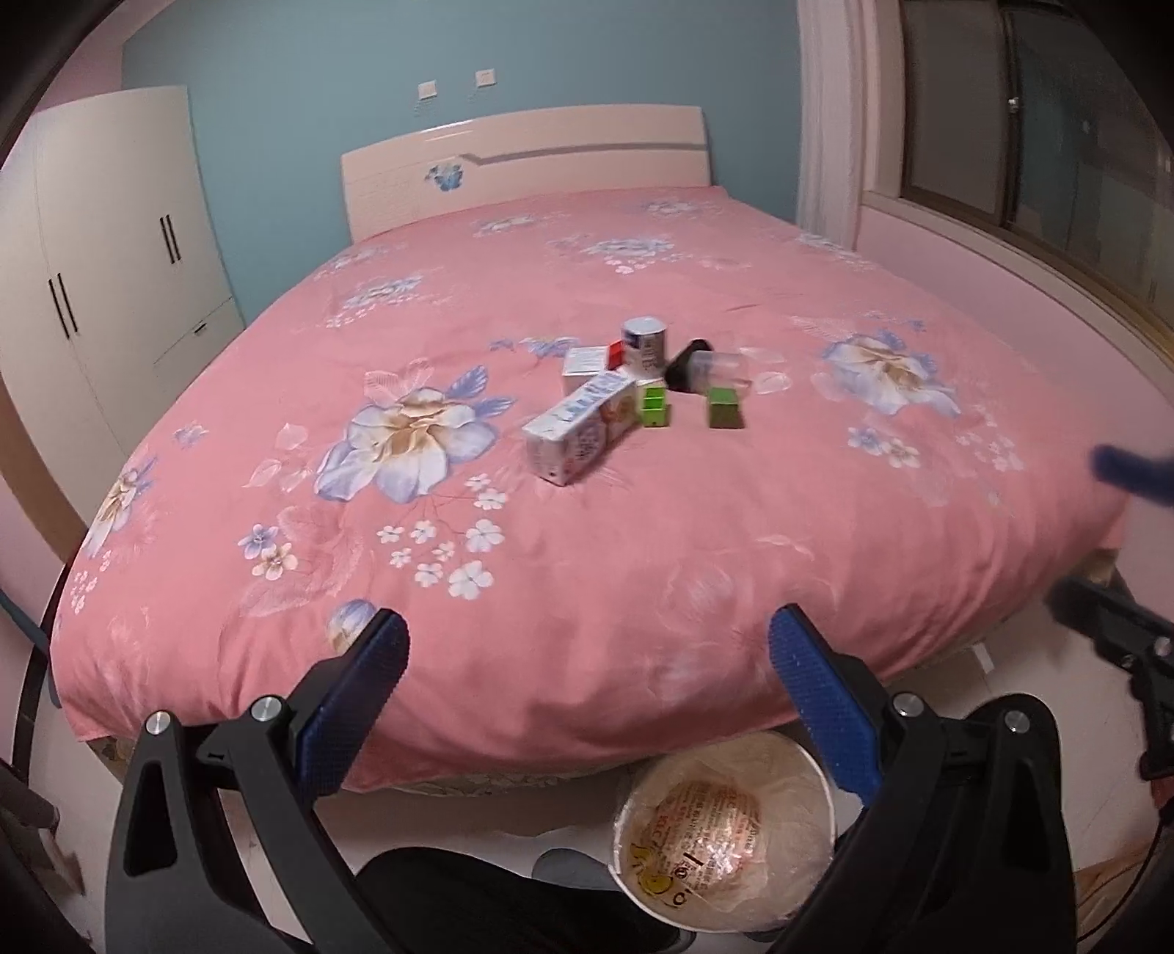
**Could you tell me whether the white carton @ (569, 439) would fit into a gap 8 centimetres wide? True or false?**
true

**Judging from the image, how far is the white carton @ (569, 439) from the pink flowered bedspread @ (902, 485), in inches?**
Looks like 11.9 inches.

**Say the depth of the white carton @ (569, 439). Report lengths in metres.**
The camera is 0.353 metres from the white carton @ (569, 439).

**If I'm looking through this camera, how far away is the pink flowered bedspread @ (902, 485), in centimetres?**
Estimated at 33.6 centimetres.

